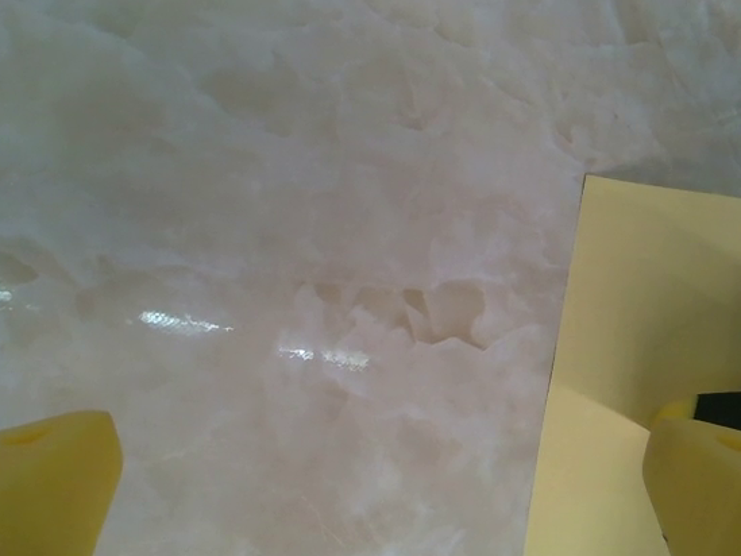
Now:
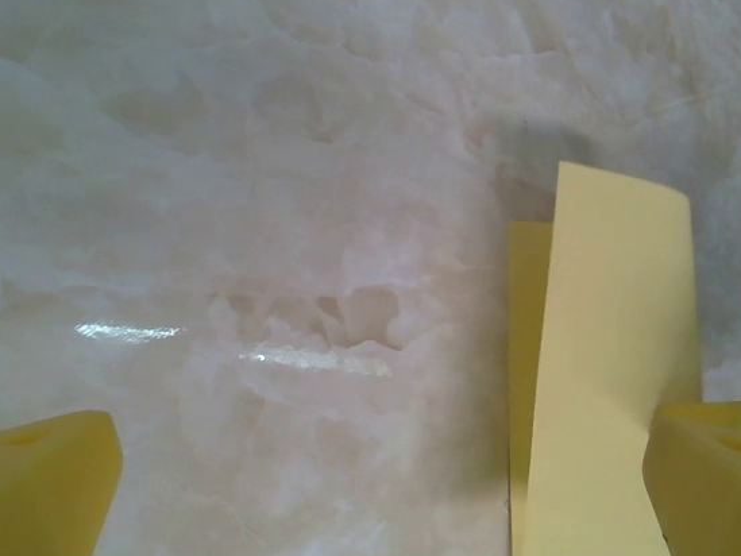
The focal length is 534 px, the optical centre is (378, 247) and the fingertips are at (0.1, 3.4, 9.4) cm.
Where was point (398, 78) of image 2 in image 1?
[489, 66]
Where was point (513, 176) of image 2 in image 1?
[603, 172]
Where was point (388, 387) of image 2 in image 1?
[470, 388]
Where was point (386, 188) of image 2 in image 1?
[475, 179]
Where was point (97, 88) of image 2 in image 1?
[196, 65]
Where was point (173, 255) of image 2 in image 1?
[263, 239]
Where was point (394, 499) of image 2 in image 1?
[474, 506]
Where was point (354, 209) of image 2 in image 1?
[442, 200]
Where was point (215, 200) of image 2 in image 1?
[305, 184]
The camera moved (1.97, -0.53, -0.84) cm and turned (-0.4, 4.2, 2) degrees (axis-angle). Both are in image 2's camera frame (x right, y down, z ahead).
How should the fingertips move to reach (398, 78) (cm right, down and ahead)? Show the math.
In image 1: (489, 66)
Lens distortion: small
With the camera's turn undone = (489, 66) rotated by (0.4, -4.2, -2) degrees = (443, 61)
Disparity in x = 443 - 398 = 45 px
Pixels from centre = 443 - 378 = 65 px
Depth = (focal length · move right - pixels from centre · move ahead) / disparity = (534 · 1.97 - 65 · (-0.84)) / 45 = (1051.98 - (-54.6)) / 45 = 1106.58 / 45 = 24.6 cm
Right of the camera = (x - centre x) · depth / focal length = (398 - 378) · 24.6 / 534 = 0.9 cm
Down from the camera = (y - centre y) · depth / focal length = (78 - 247) · 24.6 / 534 = -7.8 cm
Offset = (right, down, depth) - fingertips = (0.9, -7.8, 24.6) - (0.1, 3.4, 9.4) = (0.8, -11.2, 15.2) cm
If I closed now, would that point be between the fingertips? no
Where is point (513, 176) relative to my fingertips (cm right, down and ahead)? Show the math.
In image 1: (603, 172)
Lens distortion: small
With the camera's turn undone = (603, 172) rotated by (0.4, -4.2, -2) degrees = (556, 163)
Disparity in x = 556 - 513 = 43 px
Pixels from centre = 556 - 378 = 178 px
Depth = (focal length · move right - pixels from centre · move ahead) / disparity = (534 · 1.97 - 178 · (-0.84)) / 43 = (1051.98 - (-149.52)) / 43 = 1201.5 / 43 = 27.9 cm
Right of the camera = (x - centre x) · depth / focal length = (513 - 378) · 27.9 / 534 = 7.1 cm
Down from the camera = (y - centre y) · depth / focal length = (176 - 247) · 27.9 / 534 = -3.7 cm
Offset = (right, down, depth) - fingertips = (7.1, -3.7, 27.9) - (0.1, 3.4, 9.4) = (7.0, -7.1, 18.5) cm
If I closed now, would that point be between the fingertips? no
